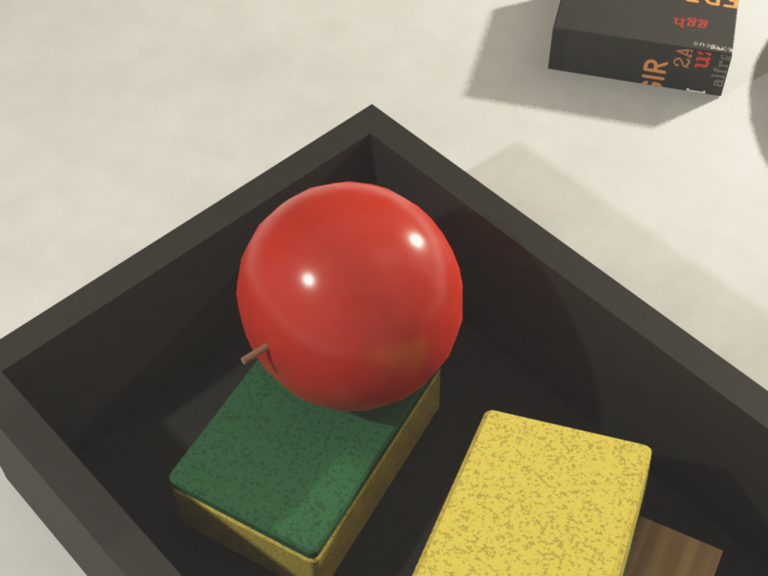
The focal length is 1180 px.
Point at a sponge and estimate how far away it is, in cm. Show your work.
Location: (295, 472)
Edges: (231, 393), (385, 491)
Apparent size = √((385 − 231)² + (491 − 393)²) = 183 px
Actual size ≈ 7.0 cm
Depth = focal length × actual size ÷ apparent size = 1180 × 7.0 ÷ 183 = 45.1 cm
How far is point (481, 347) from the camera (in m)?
0.504
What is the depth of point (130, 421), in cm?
48.3
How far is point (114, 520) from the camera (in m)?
0.374
